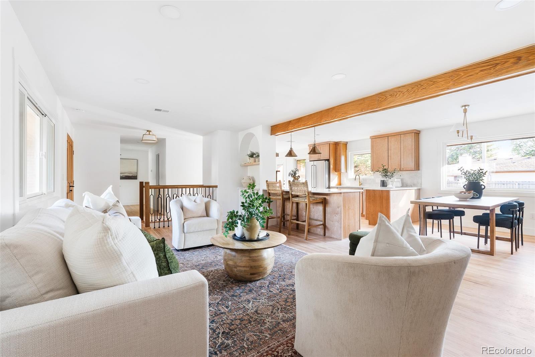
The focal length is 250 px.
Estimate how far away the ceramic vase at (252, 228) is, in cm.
262.7
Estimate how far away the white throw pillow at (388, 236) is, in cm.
122.9
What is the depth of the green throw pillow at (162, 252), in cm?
150.2
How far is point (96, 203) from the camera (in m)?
2.777
